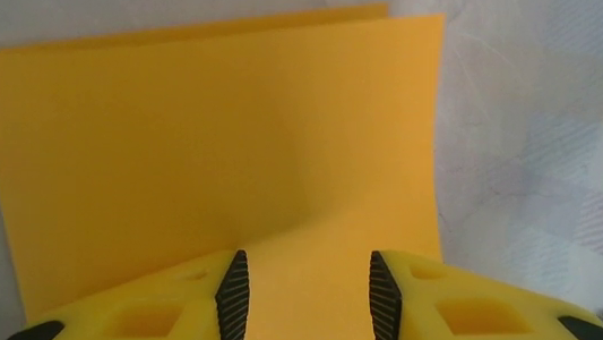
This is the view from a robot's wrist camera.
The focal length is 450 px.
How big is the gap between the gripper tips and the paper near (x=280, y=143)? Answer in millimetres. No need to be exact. 30 mm
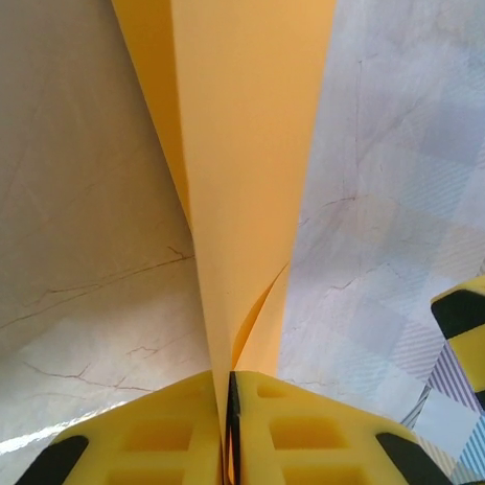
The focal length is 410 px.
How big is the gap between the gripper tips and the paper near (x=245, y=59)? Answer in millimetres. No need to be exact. 82 mm
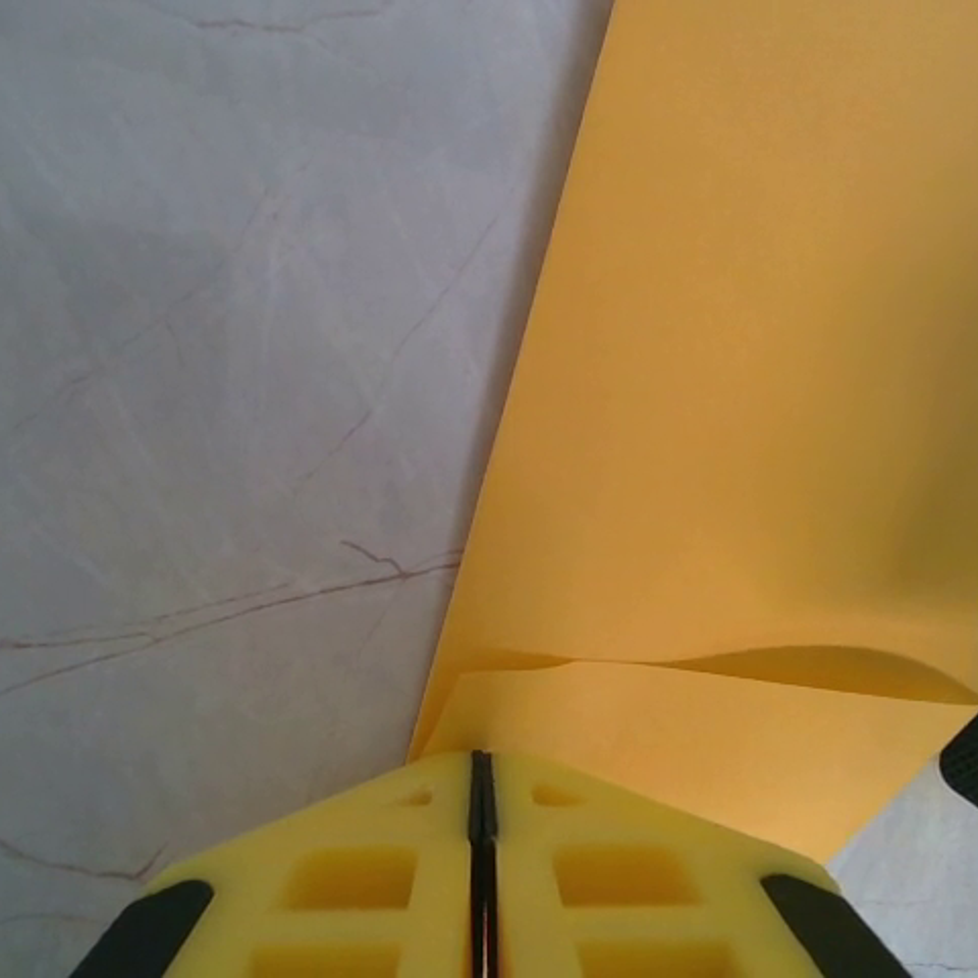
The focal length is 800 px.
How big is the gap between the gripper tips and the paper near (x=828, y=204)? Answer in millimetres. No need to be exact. 86 mm
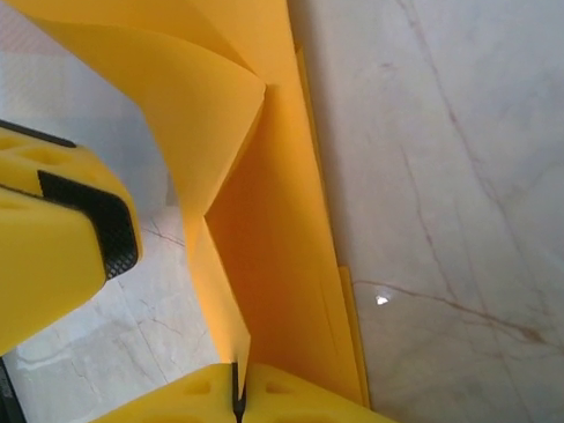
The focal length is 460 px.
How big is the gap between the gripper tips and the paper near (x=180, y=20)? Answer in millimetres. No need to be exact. 82 mm
